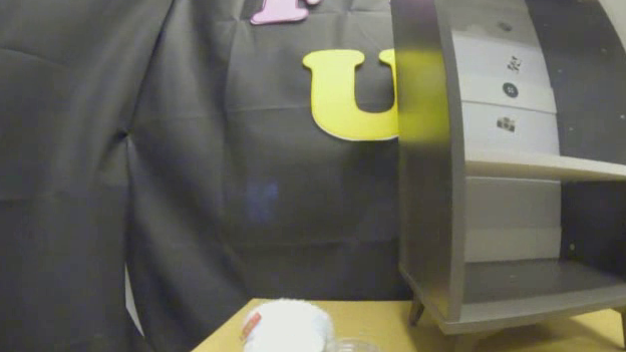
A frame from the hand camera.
Taking point [520, 254] as the reference, point [282, 279] is farther away by 25 cm.
Taking point [445, 149] as the reference, point [461, 56] is farther away by 28 cm.
Taking point [602, 295] as the reference, point [276, 241] is farther away by 54 cm.
In this image, the depth of point [447, 15] is roughly 36 cm.
Going straight from point [282, 279] to point [602, 295] covers 77 cm.
Taking depth into account, point [461, 56] and point [447, 15] are 33 cm apart.
